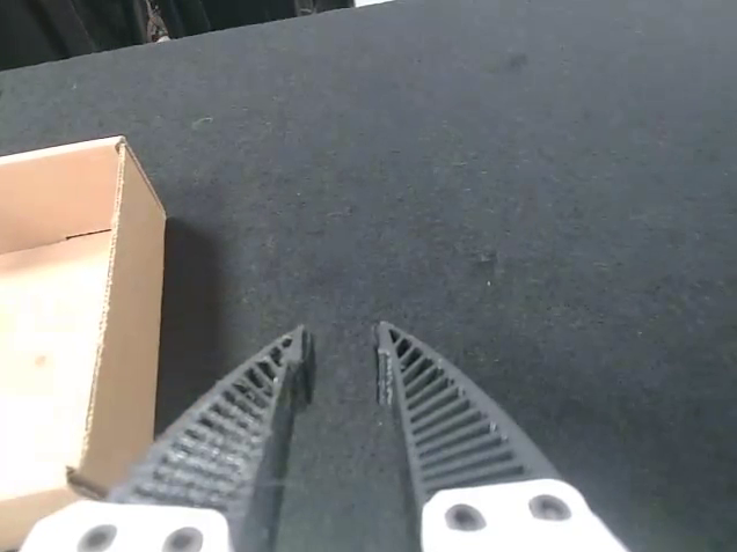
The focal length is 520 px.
Which has the larger depth value, the point at (303,453) or the point at (90,201)? Return JSON.
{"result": "point at (90,201)"}

Roughly how far is the point at (90,201) from the point at (377,87) in the actual scene? (Unit: centimeters) Return JSON.
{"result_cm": 17.8}

How much more distant than the point at (527,458) is the point at (684,263)? (Unit: centimeters) Return JSON.
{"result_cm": 14.1}

So how far away from us is the point at (239,237) in this picture? (Unit: centimeters) Return JSON.
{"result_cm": 26.7}

Please tell me the depth of the point at (114,343) as seen from the camera. (Unit: centimeters) Return JSON.
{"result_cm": 18.8}

camera to the point at (377,87) distance pls
(Unit: centimeters) Return JSON.
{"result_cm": 32.9}

